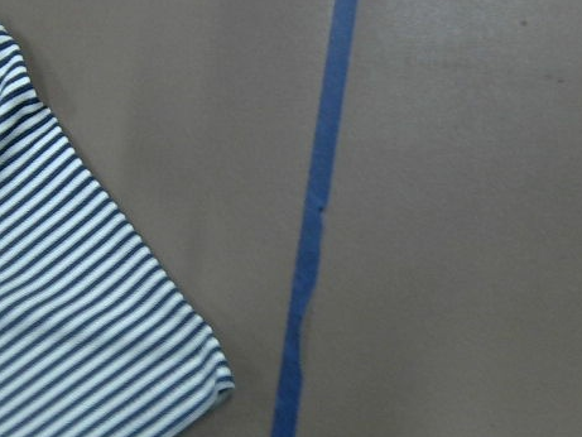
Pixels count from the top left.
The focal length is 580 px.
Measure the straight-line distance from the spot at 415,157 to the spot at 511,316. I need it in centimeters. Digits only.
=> 7.5
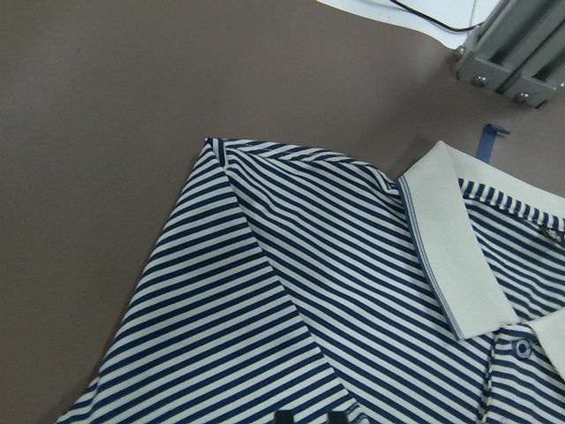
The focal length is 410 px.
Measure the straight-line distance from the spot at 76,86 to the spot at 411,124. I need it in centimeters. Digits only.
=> 22.1
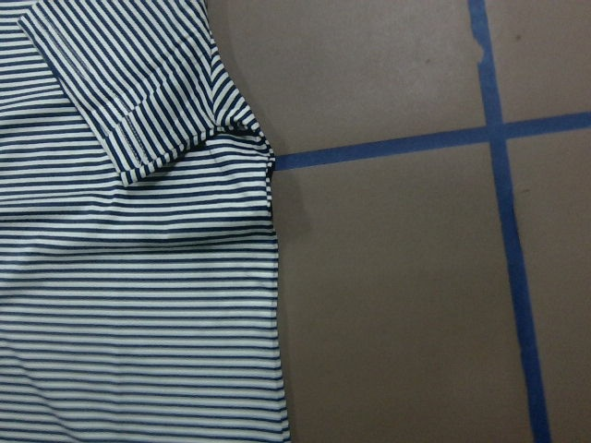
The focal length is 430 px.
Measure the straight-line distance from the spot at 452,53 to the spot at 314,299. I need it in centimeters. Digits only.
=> 17.6
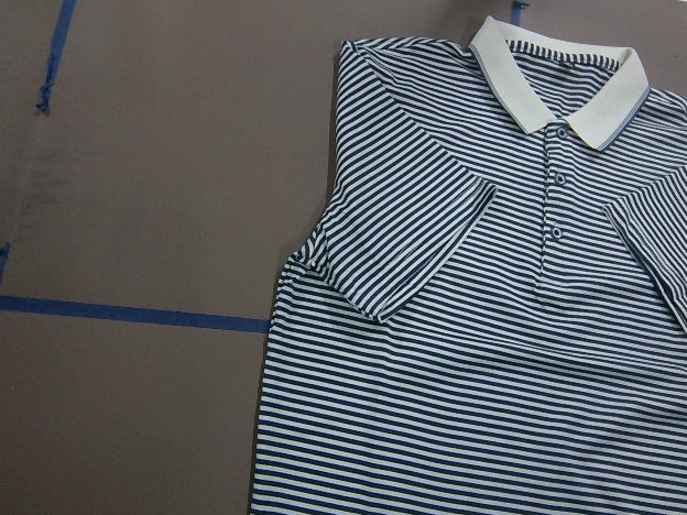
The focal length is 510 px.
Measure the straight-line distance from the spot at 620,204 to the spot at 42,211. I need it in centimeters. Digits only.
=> 47.3
